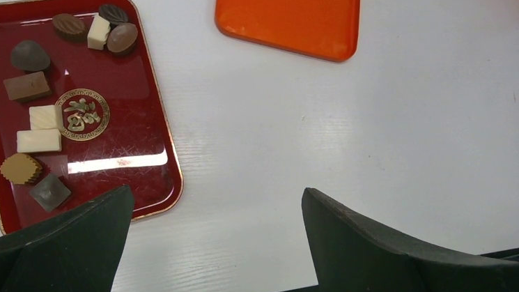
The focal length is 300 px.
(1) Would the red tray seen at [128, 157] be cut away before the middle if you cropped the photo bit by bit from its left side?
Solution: yes
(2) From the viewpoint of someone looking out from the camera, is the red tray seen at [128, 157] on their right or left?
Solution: left
